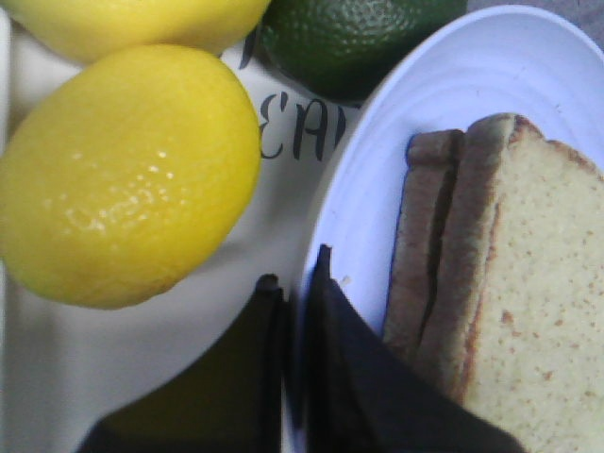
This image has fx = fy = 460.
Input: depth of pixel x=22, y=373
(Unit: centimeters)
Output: Roughly 13 centimeters from the viewpoint.
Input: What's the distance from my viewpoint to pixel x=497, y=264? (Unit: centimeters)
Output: 15 centimeters, roughly.
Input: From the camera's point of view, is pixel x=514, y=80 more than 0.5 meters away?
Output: no
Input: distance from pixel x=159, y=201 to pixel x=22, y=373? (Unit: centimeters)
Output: Estimated: 7 centimeters.
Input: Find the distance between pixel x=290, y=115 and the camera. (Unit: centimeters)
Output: It's roughly 20 centimeters from the lens.
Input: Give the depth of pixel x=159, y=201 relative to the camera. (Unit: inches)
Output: Maybe 4 inches.
